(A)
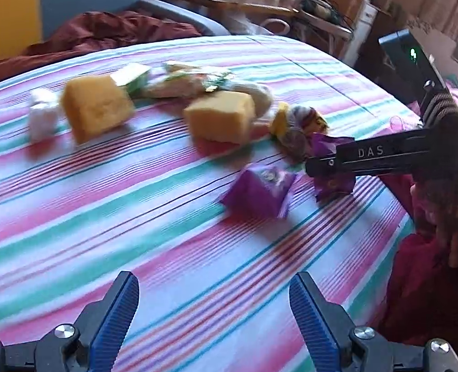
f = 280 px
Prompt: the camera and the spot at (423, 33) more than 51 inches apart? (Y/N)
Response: Y

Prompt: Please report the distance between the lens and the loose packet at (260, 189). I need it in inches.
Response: 8 inches

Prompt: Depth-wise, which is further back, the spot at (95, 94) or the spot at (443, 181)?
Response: the spot at (95, 94)

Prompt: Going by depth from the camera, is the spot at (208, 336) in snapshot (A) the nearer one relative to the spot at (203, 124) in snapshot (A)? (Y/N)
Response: Y

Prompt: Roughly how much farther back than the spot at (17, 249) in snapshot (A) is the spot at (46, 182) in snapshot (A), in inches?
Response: 2 inches

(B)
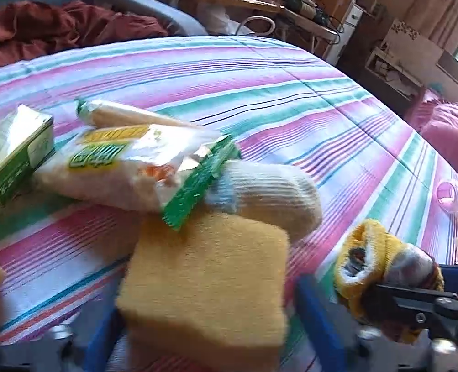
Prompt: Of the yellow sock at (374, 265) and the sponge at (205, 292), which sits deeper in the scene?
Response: the yellow sock

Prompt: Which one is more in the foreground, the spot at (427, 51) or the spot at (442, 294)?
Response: the spot at (442, 294)

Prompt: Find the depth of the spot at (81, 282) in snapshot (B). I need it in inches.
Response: 4 inches

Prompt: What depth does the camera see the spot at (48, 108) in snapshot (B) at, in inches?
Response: 7 inches

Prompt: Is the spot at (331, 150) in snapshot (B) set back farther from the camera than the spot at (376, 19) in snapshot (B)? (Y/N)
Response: N

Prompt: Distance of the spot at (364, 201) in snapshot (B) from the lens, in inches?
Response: 9 inches

